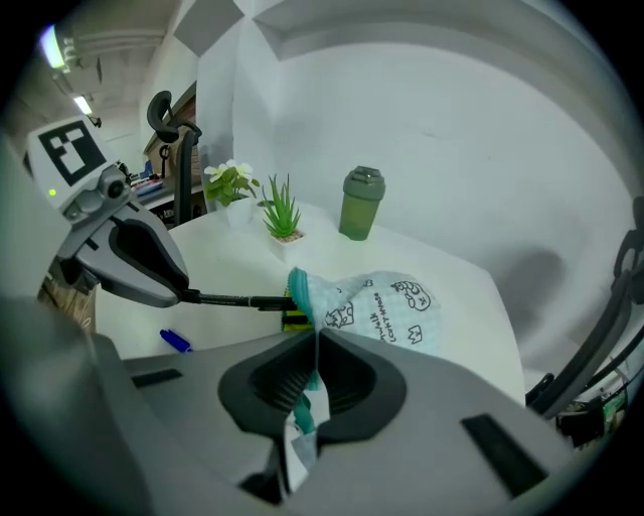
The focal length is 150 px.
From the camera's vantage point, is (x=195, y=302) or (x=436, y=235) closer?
(x=195, y=302)

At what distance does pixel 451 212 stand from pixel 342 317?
1.573 feet

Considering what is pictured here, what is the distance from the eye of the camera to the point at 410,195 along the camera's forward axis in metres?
0.410

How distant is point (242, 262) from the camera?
24.3 cm

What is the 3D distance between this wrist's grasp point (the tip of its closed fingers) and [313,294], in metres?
0.028

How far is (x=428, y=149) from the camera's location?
1.050 feet

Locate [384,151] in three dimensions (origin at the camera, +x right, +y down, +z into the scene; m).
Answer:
(0.190, -0.308, 0.384)

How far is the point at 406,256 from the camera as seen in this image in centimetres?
31.5

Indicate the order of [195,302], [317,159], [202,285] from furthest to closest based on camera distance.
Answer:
[317,159]
[202,285]
[195,302]

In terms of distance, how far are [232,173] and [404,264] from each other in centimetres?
38.3

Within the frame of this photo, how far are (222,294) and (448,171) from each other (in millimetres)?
585

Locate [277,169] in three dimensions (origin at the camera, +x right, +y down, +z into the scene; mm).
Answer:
(-195, -376, 608)

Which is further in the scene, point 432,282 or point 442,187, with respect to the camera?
point 442,187

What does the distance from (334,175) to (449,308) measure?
0.505 metres

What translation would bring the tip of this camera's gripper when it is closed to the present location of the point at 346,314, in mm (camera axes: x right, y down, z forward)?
(28, -2, 16)

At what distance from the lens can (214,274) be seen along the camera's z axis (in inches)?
8.39

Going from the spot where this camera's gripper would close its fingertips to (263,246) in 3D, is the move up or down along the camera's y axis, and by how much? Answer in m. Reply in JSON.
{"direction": "up", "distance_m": 0.070}

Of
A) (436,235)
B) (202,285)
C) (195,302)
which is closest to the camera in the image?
(195,302)

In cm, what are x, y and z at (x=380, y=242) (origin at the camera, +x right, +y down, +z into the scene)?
(14.4, -3.0, 35.3)

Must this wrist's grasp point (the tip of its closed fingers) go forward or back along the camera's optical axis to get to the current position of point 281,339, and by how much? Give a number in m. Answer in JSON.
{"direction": "back", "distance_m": 0.018}

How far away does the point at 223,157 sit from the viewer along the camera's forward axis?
0.479 m

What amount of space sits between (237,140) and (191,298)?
0.568m

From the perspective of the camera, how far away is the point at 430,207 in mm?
394

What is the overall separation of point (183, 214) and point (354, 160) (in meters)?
0.582

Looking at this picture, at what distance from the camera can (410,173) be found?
0.380 m

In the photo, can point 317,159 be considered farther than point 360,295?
Yes

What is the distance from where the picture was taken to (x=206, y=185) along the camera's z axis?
0.781ft
